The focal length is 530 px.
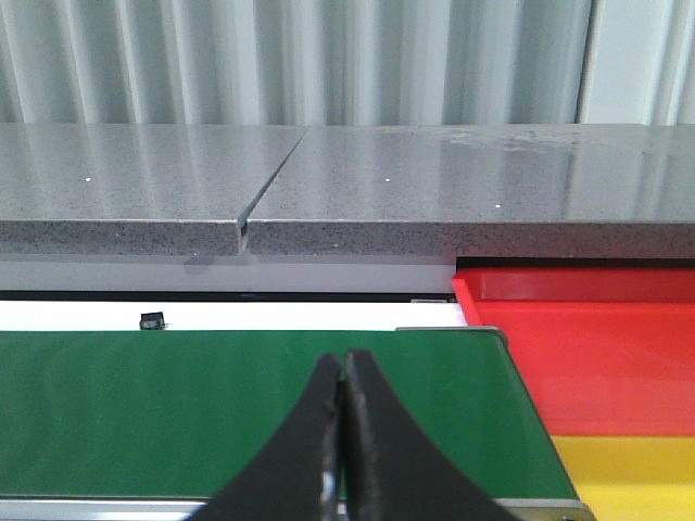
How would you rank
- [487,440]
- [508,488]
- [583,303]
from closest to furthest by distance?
[508,488] < [487,440] < [583,303]

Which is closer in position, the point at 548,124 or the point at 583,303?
the point at 583,303

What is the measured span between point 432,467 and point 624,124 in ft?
3.759

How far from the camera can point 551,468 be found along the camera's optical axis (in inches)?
10.35

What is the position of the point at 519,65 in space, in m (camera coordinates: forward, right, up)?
(1.061, 0.347, 0.359)

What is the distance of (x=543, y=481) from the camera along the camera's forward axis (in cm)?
25.6

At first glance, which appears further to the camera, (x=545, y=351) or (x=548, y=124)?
(x=548, y=124)

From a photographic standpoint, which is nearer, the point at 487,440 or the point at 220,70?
the point at 487,440

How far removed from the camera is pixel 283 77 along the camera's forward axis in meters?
1.121

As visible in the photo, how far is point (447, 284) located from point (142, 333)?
0.320 meters

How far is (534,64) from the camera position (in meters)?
1.073

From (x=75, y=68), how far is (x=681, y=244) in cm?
110.5

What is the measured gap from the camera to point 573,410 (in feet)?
1.314

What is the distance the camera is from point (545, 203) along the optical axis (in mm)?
579

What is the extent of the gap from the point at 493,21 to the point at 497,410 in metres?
0.919

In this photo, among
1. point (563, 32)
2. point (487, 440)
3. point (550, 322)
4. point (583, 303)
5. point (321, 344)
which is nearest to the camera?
point (487, 440)

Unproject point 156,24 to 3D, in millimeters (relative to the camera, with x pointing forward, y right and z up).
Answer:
(1091, -377, 452)

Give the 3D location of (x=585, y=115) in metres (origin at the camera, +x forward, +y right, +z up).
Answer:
(1.065, 0.479, 0.261)

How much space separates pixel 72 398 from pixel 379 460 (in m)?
0.301

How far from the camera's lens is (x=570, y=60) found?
1038 millimetres

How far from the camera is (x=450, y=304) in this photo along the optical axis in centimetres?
56.9

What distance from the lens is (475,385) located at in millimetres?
325

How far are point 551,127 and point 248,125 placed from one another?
60.0cm
